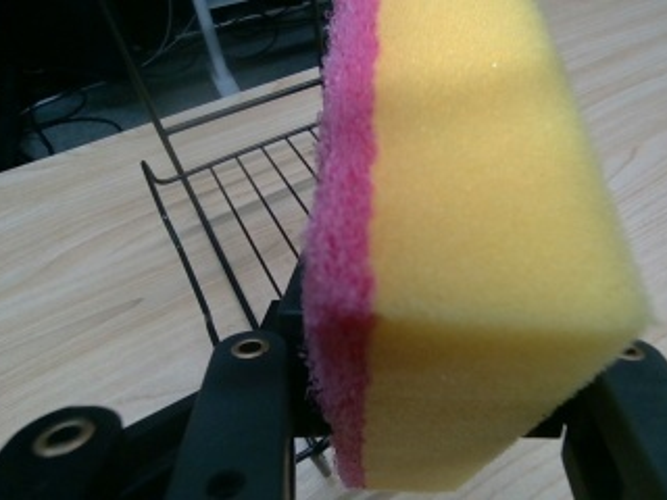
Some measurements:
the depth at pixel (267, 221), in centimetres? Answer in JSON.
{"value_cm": 30.6}
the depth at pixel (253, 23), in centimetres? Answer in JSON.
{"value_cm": 189.6}
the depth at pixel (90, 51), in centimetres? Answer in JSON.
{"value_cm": 162.3}
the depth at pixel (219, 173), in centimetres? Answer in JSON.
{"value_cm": 33.9}
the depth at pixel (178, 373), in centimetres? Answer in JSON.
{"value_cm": 24.3}
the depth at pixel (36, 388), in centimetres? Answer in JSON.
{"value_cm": 24.6}
